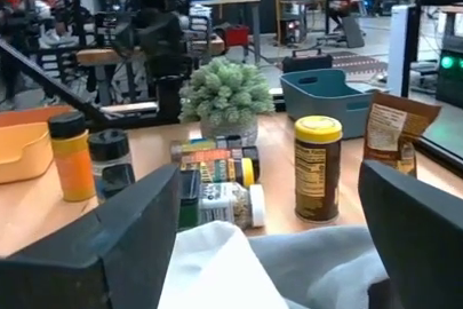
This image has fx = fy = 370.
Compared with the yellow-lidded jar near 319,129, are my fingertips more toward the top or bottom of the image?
Bottom
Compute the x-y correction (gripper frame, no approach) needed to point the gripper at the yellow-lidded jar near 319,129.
Right by 79 millimetres; down by 94 millimetres
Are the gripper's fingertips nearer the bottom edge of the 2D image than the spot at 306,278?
No
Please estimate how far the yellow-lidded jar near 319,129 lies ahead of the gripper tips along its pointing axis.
Roughly 261 millimetres
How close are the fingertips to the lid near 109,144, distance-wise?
Roughly 302 millimetres
